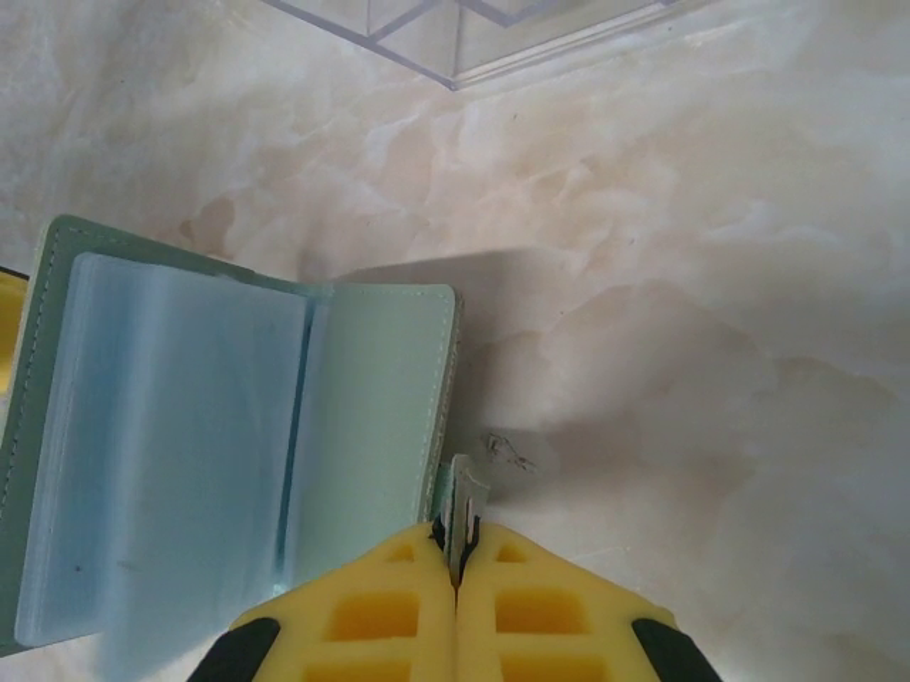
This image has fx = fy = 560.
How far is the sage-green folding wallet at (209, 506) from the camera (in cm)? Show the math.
True span ≈ 10.5 cm
Edge pixels: (183, 648), (253, 272)
Span in pixels = √((253 - 183)² + (648 - 272)²) = 382 px
Distance from the camera = focal length × true span / span in pixels = 560 × 10.5 / 382 = 15.4 cm
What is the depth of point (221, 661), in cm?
5.6
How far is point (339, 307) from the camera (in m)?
0.159
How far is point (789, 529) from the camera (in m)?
0.104
